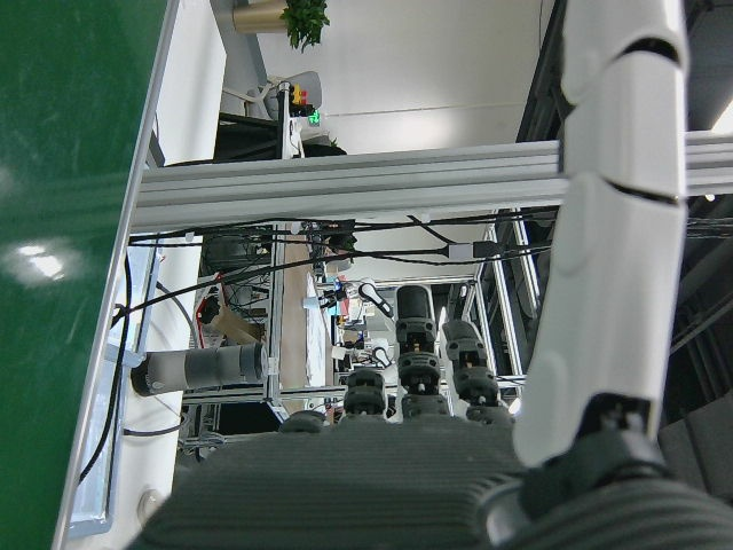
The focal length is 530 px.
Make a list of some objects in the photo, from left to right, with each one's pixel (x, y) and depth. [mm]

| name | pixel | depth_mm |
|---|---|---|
| gray cylinder | [159, 372] | 947 |
| aluminum profile beam | [474, 179] | 515 |

